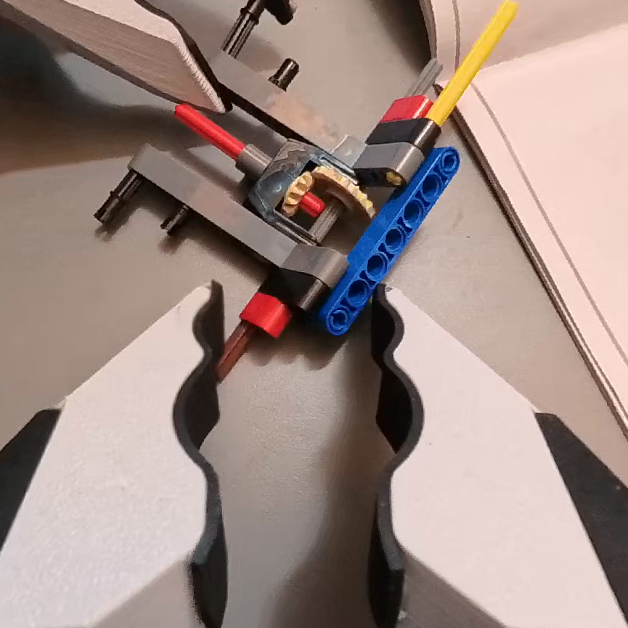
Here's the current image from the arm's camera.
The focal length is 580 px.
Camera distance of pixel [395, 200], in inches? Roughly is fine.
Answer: 6 inches or so.
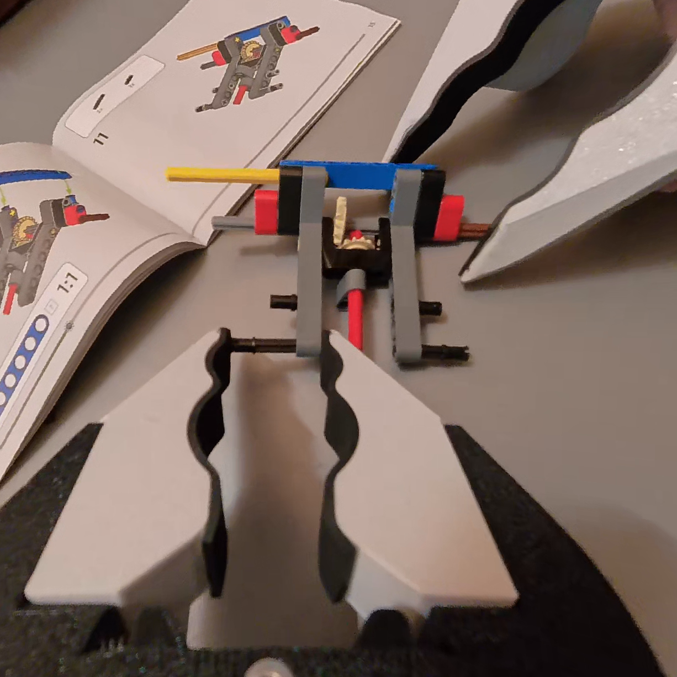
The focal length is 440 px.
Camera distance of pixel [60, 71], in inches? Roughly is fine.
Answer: 9 inches or so.
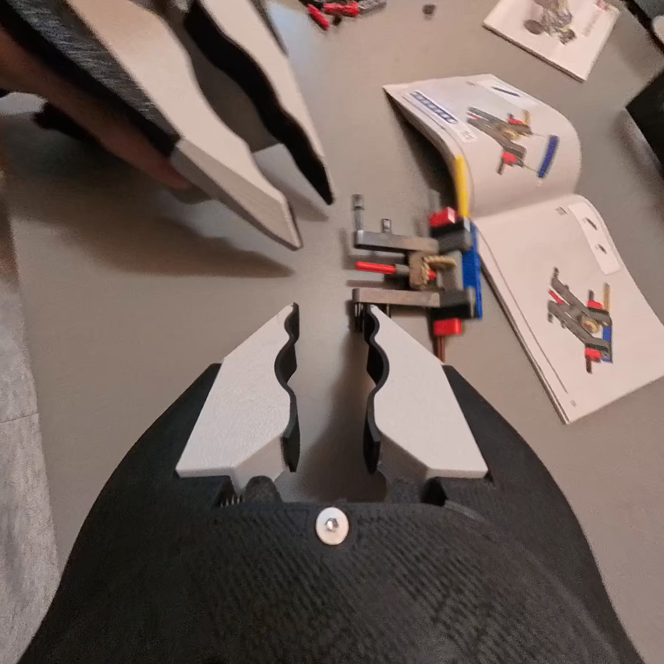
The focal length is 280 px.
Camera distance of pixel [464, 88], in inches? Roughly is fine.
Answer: 9 inches or so.
